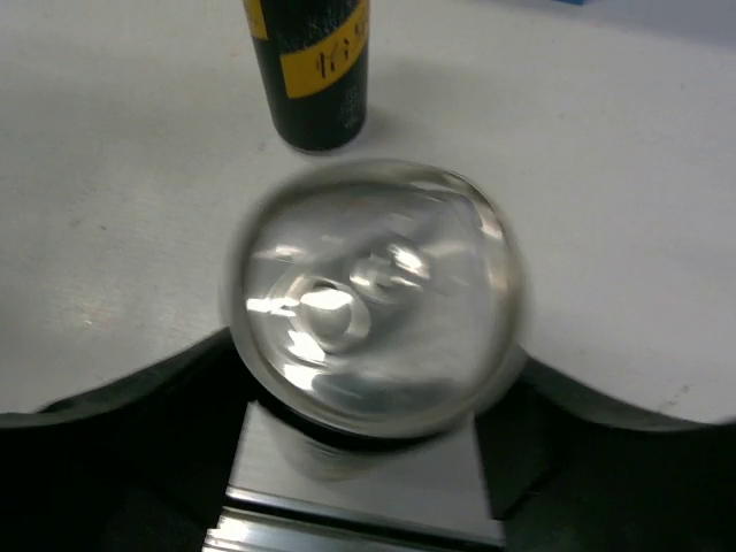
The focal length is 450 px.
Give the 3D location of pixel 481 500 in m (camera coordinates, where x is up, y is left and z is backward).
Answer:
(-0.101, -0.046, -0.200)

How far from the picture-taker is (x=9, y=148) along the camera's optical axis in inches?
10.00

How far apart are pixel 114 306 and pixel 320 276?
6.14 inches

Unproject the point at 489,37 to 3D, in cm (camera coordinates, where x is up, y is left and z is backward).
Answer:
(16.6, -7.8, -31.4)

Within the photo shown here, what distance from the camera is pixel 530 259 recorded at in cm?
24.9

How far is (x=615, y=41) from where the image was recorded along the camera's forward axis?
0.321m

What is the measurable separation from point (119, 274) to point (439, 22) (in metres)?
0.265

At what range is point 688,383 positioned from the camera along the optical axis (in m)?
0.228

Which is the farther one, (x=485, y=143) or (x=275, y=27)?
(x=485, y=143)

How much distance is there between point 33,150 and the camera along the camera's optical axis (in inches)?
10.02

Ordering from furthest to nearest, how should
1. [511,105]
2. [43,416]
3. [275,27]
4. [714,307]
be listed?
[511,105] → [714,307] → [275,27] → [43,416]

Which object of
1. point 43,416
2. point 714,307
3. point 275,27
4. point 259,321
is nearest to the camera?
point 43,416

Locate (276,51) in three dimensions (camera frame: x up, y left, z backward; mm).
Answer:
(99, 45, -201)

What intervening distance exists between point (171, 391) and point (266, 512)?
0.133m

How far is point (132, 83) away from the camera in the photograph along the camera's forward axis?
10.94 inches

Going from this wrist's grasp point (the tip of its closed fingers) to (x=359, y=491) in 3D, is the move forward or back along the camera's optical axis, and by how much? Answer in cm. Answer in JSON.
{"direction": "forward", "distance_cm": 5.0}

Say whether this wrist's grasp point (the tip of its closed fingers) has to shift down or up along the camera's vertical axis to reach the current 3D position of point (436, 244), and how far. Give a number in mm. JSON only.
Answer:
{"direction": "up", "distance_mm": 27}

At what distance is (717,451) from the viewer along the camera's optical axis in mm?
42

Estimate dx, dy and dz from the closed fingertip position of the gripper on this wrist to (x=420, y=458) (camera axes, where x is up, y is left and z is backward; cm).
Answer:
(-6.6, -2.5, -5.6)

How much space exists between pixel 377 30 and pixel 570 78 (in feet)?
0.446

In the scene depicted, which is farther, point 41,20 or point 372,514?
point 41,20

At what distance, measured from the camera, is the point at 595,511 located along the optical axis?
0.063 meters

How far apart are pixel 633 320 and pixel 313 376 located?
199mm

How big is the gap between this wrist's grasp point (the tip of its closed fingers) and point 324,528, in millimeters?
102

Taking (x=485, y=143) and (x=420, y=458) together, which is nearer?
(x=420, y=458)

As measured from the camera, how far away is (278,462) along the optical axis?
201 mm
